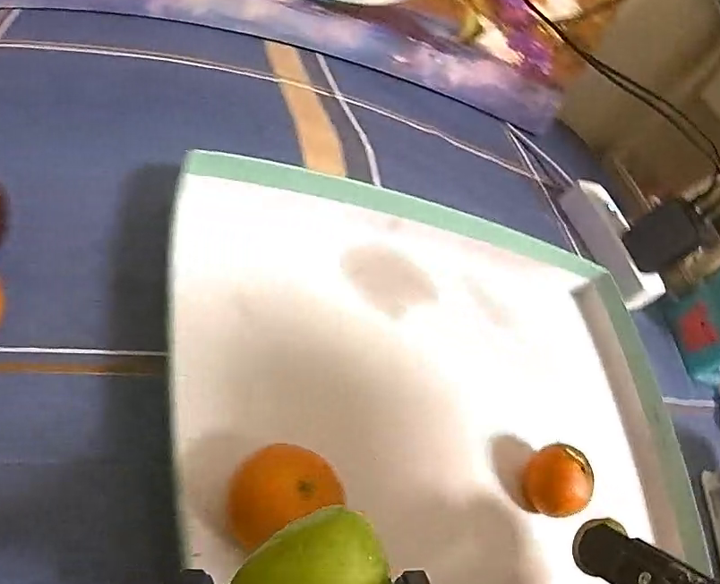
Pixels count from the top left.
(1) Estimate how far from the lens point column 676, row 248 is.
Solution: 39.2 centimetres
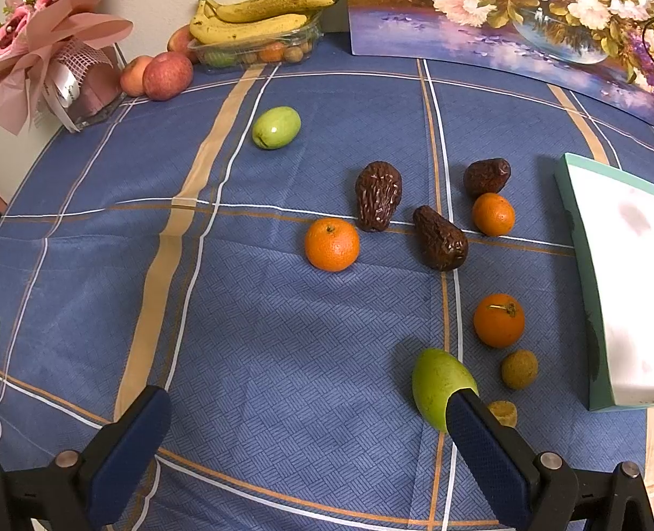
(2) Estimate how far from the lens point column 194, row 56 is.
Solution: 40.2 centimetres
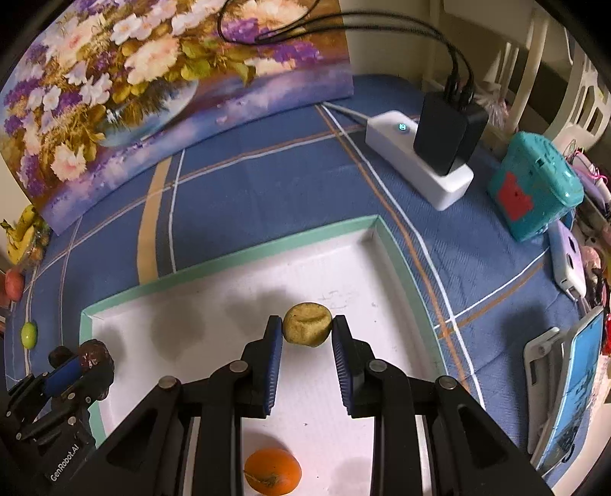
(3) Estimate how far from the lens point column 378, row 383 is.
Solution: 6.9 centimetres
